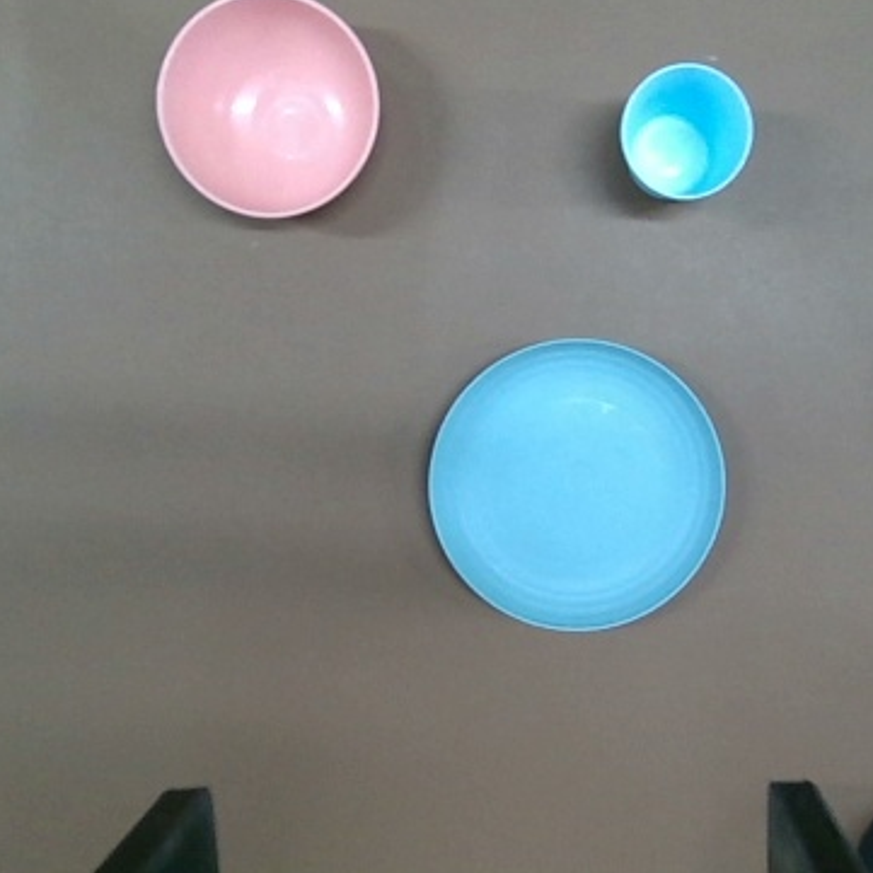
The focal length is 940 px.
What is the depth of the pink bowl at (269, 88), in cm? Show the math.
Actual size ≈ 13.6 cm
Opposite edges: (158, 102), (378, 102)
Apparent size = 378 - 158 = 220 px
Distance from the camera = focal length × actual size / apparent size = 940 × 13.6 / 220 = 58.1 cm
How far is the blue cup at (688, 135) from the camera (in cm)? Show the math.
Actual size ≈ 8.6 cm
Opposite edges: (688, 64), (688, 199)
Apparent size = 199 - 64 = 135 px
Distance from the camera = focal length × actual size / apparent size = 940 × 8.6 / 135 = 59.9 cm
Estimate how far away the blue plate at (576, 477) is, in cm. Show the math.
Actual size ≈ 20.1 cm
Opposite edges: (429, 484), (724, 484)
Apparent size = 724 - 429 = 295 px
Distance from the camera = focal length × actual size / apparent size = 940 × 20.1 / 295 = 64.0 cm
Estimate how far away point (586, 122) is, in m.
0.622
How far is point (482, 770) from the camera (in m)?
0.683
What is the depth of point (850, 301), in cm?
64.0
